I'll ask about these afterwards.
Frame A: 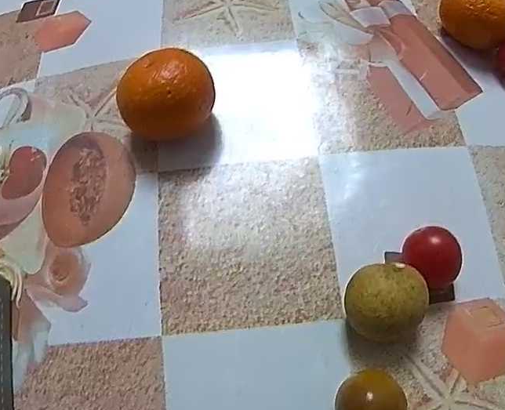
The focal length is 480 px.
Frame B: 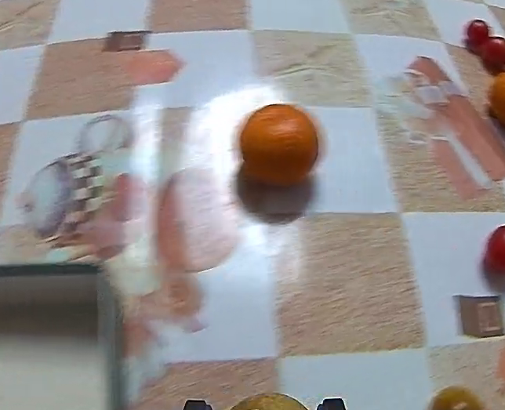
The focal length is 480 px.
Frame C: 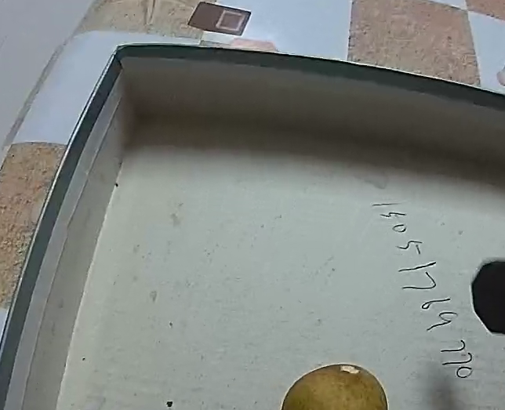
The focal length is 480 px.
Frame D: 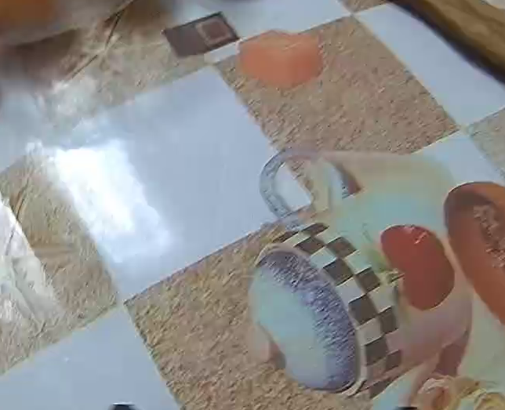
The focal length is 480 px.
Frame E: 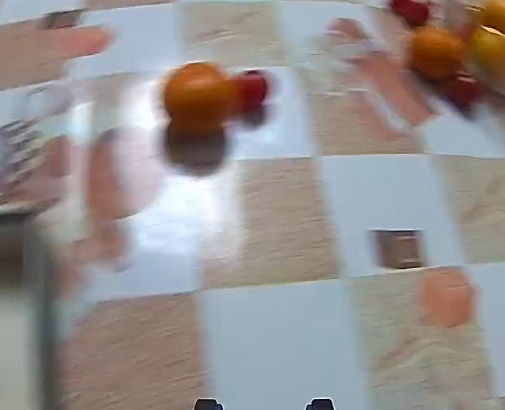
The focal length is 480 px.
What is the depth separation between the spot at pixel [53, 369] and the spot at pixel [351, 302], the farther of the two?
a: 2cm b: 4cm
b
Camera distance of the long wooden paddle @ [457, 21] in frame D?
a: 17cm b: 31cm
a
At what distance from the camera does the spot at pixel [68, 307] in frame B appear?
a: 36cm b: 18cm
b
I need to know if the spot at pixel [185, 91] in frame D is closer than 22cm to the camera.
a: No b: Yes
b
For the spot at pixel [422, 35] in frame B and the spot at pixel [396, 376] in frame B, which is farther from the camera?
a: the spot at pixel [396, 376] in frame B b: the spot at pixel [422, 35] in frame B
b
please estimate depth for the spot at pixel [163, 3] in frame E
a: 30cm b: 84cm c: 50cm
a
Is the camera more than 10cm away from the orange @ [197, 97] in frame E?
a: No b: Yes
b
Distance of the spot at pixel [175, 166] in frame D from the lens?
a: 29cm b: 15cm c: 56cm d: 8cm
b
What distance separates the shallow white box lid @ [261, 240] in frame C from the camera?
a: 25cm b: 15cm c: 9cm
b
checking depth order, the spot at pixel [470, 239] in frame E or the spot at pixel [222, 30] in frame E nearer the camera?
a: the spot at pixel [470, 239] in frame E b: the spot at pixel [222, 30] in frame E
a
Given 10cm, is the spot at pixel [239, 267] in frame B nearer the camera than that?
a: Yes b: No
b
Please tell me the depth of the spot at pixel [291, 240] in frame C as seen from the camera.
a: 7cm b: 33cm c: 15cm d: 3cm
c
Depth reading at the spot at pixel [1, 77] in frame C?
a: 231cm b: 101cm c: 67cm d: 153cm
b
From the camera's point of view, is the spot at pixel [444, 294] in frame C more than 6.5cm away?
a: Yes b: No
a
